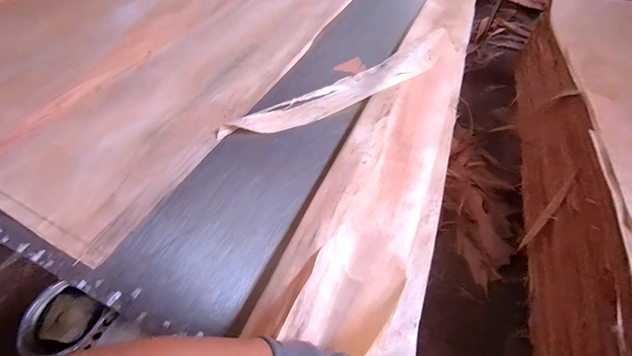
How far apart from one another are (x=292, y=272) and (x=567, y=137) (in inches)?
52.45

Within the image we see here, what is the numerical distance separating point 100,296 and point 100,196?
28.9 centimetres

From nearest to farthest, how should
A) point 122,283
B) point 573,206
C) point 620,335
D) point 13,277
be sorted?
point 122,283 → point 620,335 → point 573,206 → point 13,277

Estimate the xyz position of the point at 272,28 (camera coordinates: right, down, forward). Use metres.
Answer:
(-0.214, -0.742, 1.358)

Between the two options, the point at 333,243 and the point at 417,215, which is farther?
the point at 417,215

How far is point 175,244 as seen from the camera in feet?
2.225

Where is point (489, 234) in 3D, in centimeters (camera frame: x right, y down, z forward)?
(91.6, 29.8, 144.3)

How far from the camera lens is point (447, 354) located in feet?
3.989

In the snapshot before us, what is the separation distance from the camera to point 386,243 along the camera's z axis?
657mm

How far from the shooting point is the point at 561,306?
0.912 meters

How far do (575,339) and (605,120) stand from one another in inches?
39.07

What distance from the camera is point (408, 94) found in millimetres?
994

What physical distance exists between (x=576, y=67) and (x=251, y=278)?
6.216 feet

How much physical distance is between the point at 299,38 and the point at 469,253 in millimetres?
1372

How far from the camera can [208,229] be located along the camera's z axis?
69.6 centimetres

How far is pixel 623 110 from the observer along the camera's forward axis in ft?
3.846

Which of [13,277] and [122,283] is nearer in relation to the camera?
[122,283]

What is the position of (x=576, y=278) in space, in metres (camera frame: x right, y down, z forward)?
(0.860, 0.333, 0.902)

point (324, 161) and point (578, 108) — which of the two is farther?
point (578, 108)

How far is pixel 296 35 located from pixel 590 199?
1333 millimetres

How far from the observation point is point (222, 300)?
591 millimetres

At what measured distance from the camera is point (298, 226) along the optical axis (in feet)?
2.174

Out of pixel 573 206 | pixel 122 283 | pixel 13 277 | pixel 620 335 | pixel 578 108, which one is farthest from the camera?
pixel 13 277
